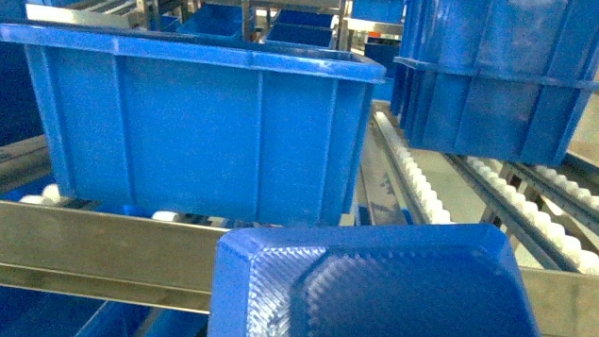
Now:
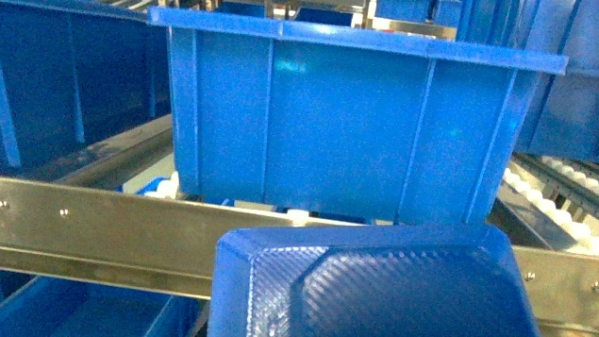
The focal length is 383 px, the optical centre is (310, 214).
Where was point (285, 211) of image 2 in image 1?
[153, 214]
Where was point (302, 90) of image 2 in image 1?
[150, 100]
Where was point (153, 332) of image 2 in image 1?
[86, 330]
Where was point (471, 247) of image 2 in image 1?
on the gripper
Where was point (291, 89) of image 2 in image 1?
[140, 99]
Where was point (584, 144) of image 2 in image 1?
[507, 144]
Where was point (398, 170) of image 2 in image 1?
[250, 173]
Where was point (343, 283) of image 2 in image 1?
moved
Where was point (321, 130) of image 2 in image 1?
[174, 137]
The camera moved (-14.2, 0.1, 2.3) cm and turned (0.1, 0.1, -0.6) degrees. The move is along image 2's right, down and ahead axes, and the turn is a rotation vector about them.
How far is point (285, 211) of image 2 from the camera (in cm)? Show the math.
Match in image 1: (153, 214)
Lens distortion: small
Without the rotation = (153, 214) rotated by (-0.1, -0.1, 0.6) degrees = (152, 213)
Shift in x = 152 − 285 = -133 px
Pixels from centre = 152 − 310 = -158 px
Depth = (focal length × move right − pixels from centre × move ahead) ÷ shift = (383 × (-14.2) − (-158) × 2.3) ÷ (-133) = (-5438.6 − (-363.4)) ÷ (-133) = -5075.2 ÷ (-133) = 38.2 cm
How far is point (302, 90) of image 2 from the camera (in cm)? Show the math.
Match in image 1: (150, 100)
Lens distortion: small
Without the rotation = (150, 100) rotated by (-0.1, -0.1, 0.6) degrees = (150, 99)
Shift in x = 150 − 302 = -152 px
Pixels from centre = 150 − 310 = -160 px
Depth = (focal length × move right − pixels from centre × move ahead) ÷ shift = (383 × (-14.2) − (-160) × 2.3) ÷ (-152) = (-5438.6 − (-368)) ÷ (-152) = -5070.6 ÷ (-152) = 33.4 cm
